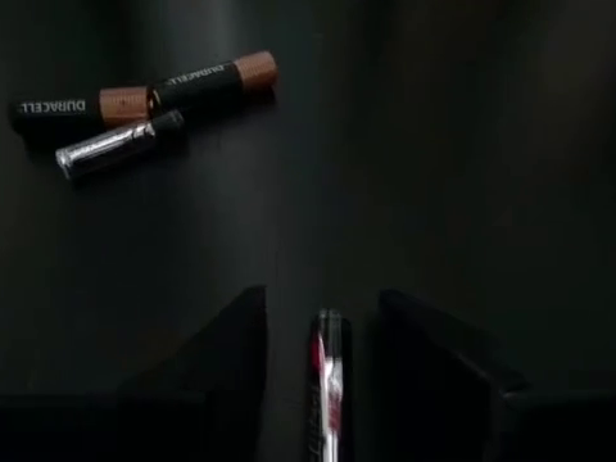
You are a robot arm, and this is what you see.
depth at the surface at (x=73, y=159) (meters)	0.132
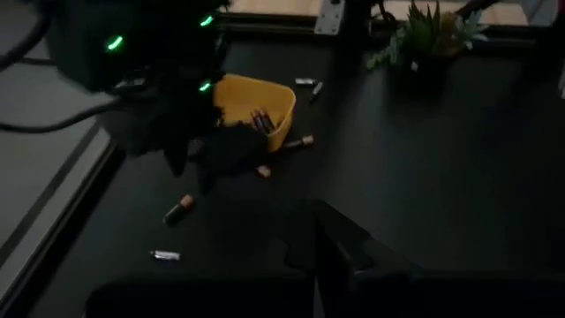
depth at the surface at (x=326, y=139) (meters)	0.472
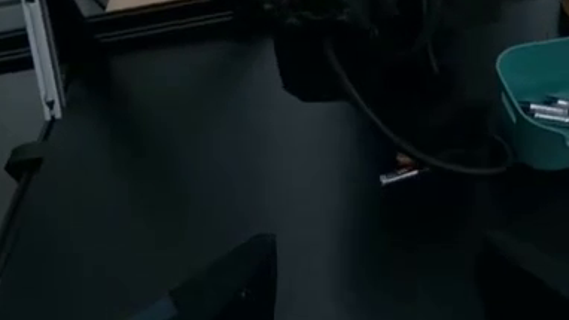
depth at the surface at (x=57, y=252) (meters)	0.427
